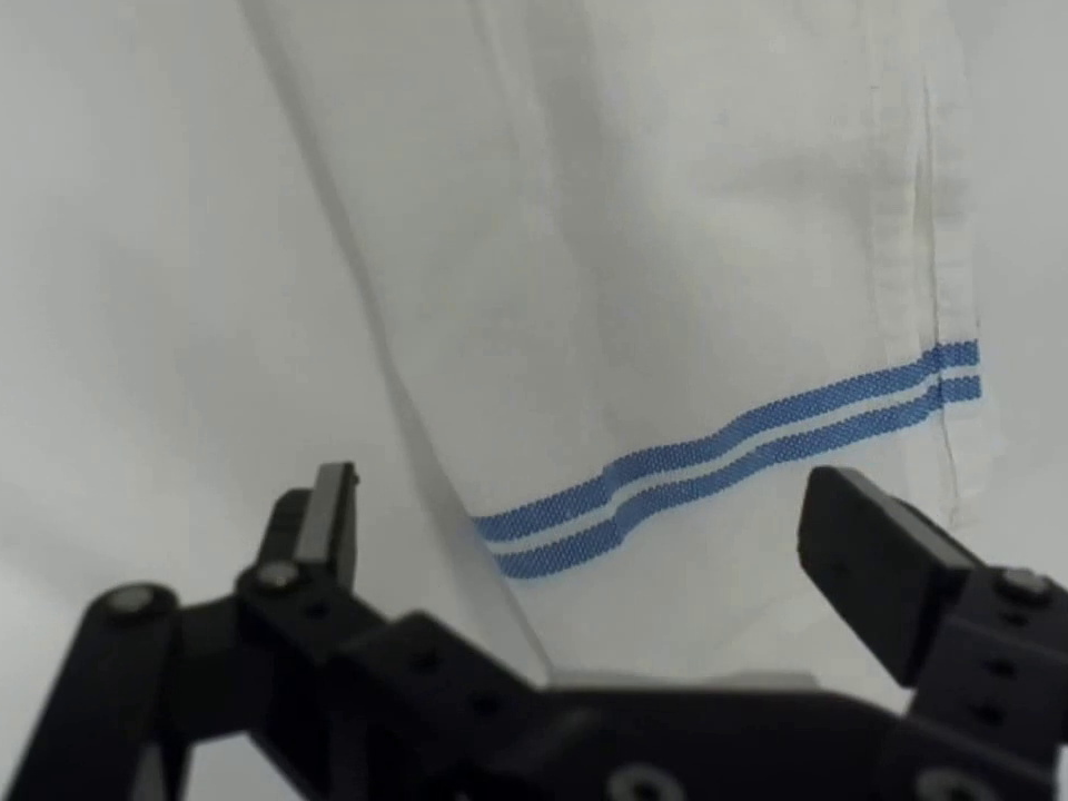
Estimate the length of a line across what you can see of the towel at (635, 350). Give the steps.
Actual size ≈ 21.7 cm
Edges: (388, 350), (978, 350)
Size in pixels = 978 - 388 = 590 px
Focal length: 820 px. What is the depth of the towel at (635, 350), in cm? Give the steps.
Depth = focal length × actual size / size in pixels = 820 × 21.7 / 590 = 30.2 cm
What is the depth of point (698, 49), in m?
0.264
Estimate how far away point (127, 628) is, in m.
0.101
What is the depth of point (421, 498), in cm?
29.9
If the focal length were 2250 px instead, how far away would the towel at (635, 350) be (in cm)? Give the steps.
Depth = focal length × actual size / size in pixels = 2250 × 21.7 / 590 = 82.8 cm
